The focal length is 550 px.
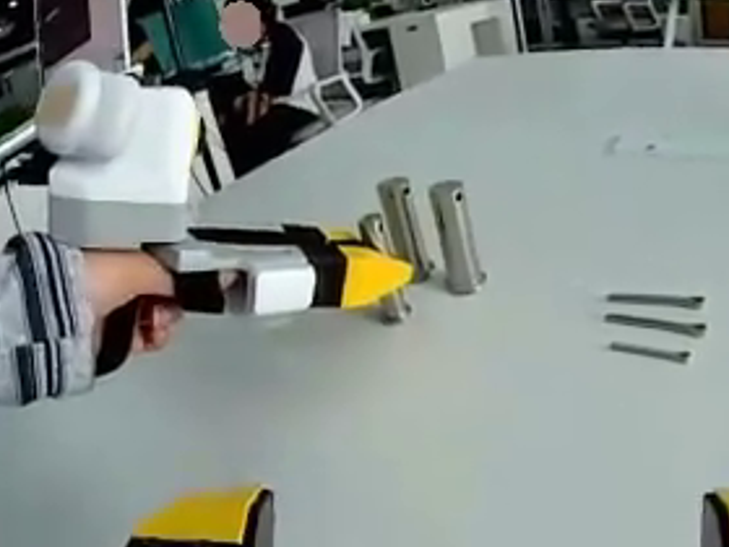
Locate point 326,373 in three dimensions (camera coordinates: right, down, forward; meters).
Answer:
(-0.021, 0.053, 0.289)

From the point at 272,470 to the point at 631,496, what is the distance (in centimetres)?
15.2

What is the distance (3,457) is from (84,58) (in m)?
0.59

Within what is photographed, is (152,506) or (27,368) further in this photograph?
(152,506)

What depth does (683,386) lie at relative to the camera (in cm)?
20.5

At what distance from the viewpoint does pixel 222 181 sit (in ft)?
7.21

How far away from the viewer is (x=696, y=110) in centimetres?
51.1

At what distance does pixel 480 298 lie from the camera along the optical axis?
311mm

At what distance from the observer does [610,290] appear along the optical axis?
0.28m

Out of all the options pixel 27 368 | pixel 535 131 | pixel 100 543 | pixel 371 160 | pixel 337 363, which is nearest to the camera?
pixel 27 368

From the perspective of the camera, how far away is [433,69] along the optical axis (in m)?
3.33

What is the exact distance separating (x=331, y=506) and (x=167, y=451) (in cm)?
10.5

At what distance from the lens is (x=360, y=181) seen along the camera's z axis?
549 millimetres

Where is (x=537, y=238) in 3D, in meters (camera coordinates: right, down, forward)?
(0.115, -0.023, 0.355)

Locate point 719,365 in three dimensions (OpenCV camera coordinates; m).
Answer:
(0.156, 0.043, 0.207)

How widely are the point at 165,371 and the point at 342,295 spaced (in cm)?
14.9

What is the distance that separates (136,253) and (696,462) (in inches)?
9.33

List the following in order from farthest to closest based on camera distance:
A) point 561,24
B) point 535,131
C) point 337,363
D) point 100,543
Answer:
point 561,24 > point 535,131 > point 337,363 > point 100,543

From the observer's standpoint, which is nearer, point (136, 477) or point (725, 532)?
point (725, 532)

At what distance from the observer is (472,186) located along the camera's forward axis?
18.27 inches

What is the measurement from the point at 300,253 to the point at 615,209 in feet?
0.77

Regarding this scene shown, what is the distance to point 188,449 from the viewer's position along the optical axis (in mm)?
263

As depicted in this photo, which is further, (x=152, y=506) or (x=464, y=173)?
(x=464, y=173)
